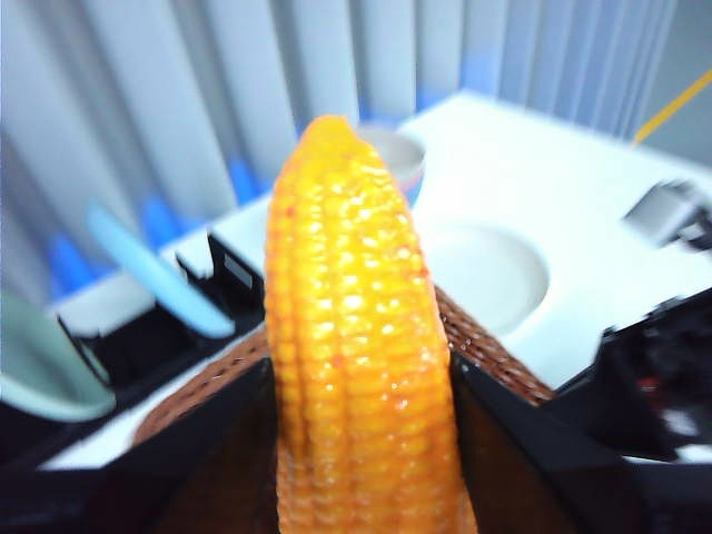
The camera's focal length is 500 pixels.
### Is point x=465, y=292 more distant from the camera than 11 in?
yes

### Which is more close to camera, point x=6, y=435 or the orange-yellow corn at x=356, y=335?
the orange-yellow corn at x=356, y=335

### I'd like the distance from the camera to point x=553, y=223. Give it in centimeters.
approximately 73 cm

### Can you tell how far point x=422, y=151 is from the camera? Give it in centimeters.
approximately 72 cm

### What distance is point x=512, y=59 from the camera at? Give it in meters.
approximately 1.07 m

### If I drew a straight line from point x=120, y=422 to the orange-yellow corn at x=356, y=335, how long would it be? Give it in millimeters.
approximately 524 mm

